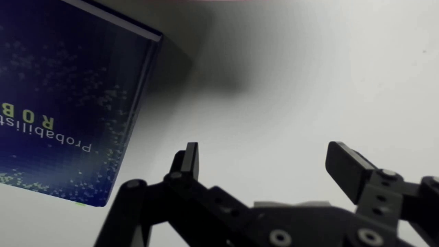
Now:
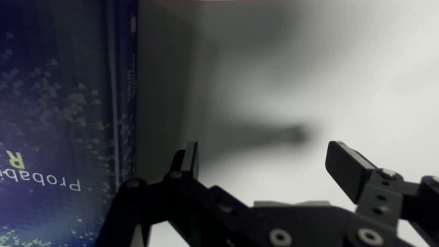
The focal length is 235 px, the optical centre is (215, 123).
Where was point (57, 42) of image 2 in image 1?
[110, 58]
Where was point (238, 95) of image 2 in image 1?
[212, 108]
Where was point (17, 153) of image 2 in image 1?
[50, 118]
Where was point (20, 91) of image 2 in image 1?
[72, 80]
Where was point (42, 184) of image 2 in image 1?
[61, 142]
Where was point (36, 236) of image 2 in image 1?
[39, 180]
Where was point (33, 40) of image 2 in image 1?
[94, 53]
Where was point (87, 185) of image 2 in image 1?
[96, 149]
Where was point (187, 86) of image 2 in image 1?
[180, 95]
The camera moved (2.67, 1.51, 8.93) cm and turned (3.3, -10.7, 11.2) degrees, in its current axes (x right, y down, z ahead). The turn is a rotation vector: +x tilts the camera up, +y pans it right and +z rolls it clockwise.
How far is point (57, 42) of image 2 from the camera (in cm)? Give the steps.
Match in image 1: (110, 58)
Lens distortion: small
Without the rotation = (110, 58) rotated by (-3.3, 10.7, -11.2) degrees = (151, 92)
Parallax in x = 151 − 57 = 94 px
Pixels from centre = 151 − 215 = -64 px
Depth = (focal length × move right − pixels from centre × move ahead) / parallax = (235 × 2.67 − (-64) × 8.93) / 94 = (627.45 − (-571.52)) / 94 = 1198.97 / 94 = 12.8 cm
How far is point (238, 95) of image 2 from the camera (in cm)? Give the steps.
Match in image 1: (212, 108)
Lens distortion: small
Without the rotation = (212, 108) rotated by (-3.3, 10.7, -11.2) degrees = (254, 118)
Parallax in y = 118 − 95 = 23 px
Pixels from centre = 118 − 123 = -5 px
Depth = (focal length × move down − pixels from centre × move ahead) / parallax = (235 × 1.51 − (-5) × 8.93) / 23 = (354.85 − (-44.65)) / 23 = 399.5 / 23 = 17.4 cm
